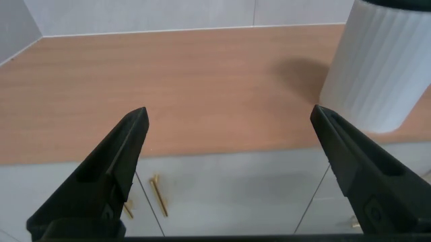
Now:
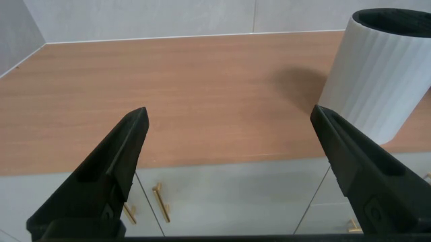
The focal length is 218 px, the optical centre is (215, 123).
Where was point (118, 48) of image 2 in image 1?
[116, 41]
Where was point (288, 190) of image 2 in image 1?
[290, 183]
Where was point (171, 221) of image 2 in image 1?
[169, 216]
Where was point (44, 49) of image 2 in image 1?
[40, 42]
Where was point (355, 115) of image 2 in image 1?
[359, 104]
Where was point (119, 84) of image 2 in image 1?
[116, 75]
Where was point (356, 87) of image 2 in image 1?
[362, 72]
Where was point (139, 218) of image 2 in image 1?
[136, 212]
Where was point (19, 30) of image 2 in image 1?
[14, 22]
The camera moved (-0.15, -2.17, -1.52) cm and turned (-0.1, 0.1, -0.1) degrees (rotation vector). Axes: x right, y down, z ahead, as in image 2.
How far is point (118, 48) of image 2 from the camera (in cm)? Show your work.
In image 1: (116, 41)
Lens distortion: small
With the camera's turn undone = (116, 41) rotated by (0.1, -0.1, 0.1) degrees = (116, 40)
Shift in y = 40 - 48 = -8 px, too small to triangulate
Estimated depth ~ 75.3 cm
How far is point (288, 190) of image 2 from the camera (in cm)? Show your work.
In image 1: (290, 183)
Lens distortion: small
With the camera's turn undone = (290, 183) rotated by (0.1, -0.1, 0.1) degrees = (289, 183)
Shift in y = 183 - 190 = -7 px, too small to triangulate
Estimated depth ~ 51.3 cm
